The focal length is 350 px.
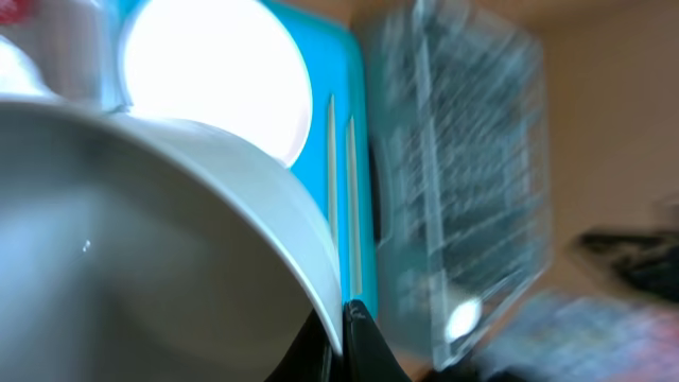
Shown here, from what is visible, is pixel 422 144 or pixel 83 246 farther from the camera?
pixel 422 144

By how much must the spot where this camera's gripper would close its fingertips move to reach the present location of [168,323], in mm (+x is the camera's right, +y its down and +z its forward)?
(-64, 15, 33)

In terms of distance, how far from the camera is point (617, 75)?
2.781 ft

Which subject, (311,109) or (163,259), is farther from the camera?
(311,109)

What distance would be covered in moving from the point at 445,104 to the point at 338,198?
0.965ft

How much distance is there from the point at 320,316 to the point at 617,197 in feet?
3.52

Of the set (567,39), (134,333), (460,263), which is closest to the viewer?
(134,333)

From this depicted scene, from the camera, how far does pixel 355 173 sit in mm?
465

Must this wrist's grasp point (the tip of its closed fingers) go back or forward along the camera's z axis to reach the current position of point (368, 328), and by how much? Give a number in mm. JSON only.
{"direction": "back", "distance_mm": 21}

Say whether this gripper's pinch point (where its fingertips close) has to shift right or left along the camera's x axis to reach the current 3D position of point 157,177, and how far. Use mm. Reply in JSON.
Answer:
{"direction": "left", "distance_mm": 61}

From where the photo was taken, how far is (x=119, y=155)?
10.9 centimetres

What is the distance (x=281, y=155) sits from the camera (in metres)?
0.37

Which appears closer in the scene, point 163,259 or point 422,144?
point 163,259

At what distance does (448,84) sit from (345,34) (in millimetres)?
248

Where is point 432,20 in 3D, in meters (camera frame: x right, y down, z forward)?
(0.128, -0.242, 0.484)

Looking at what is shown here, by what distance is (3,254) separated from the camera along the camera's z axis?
10.3 cm

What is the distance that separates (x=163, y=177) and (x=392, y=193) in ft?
1.24

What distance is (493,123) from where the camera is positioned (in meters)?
0.74

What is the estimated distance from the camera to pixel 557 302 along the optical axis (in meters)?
0.95

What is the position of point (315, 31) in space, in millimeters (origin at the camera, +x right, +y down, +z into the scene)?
(-32, -194, 414)

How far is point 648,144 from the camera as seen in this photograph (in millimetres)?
824

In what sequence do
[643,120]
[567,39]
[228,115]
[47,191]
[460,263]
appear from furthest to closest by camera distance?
[567,39], [643,120], [460,263], [228,115], [47,191]

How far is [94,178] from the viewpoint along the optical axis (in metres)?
0.11

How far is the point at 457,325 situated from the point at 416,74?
1.110 feet

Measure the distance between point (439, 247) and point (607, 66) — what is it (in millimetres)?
788

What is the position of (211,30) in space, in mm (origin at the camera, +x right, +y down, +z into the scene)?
(-120, -149, 315)

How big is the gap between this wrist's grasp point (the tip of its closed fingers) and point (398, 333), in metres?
0.43
